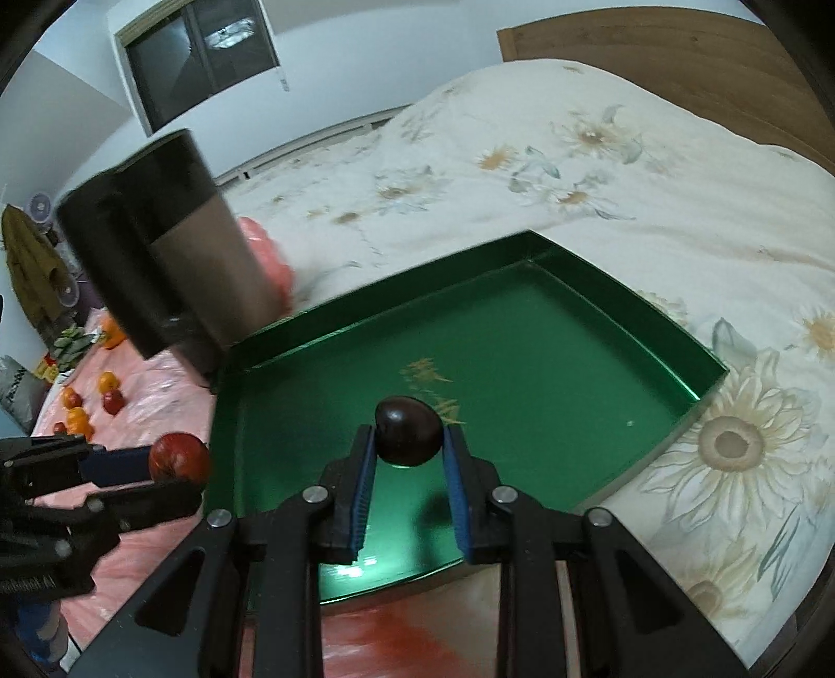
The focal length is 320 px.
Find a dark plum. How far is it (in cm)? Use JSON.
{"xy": [408, 429], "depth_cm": 11.1}
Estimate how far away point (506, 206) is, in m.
0.363
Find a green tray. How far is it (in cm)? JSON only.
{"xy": [548, 355], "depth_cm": 20.0}
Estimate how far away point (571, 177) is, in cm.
38.1
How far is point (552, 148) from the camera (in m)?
0.424
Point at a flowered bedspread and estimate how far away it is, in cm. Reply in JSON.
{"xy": [574, 172], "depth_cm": 38.4}
